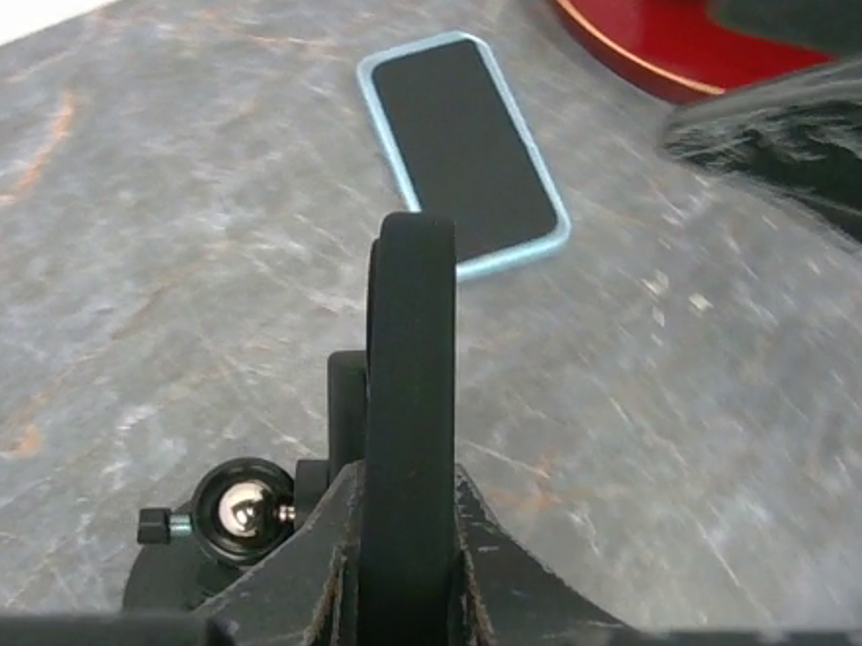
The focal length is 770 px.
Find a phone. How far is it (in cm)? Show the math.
Pixel: (451, 128)
Opposite edges: (398, 182), (525, 126)
Span in the image = √((525 − 398)² + (182 − 126)²) = 139 px
True span ≈ 7.8 cm
Distance from the camera = focal length × true span ÷ span in the image = 770 × 7.8 ÷ 139 = 43.2 cm
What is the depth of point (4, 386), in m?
0.40
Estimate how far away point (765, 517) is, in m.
0.35
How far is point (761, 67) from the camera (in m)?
0.44
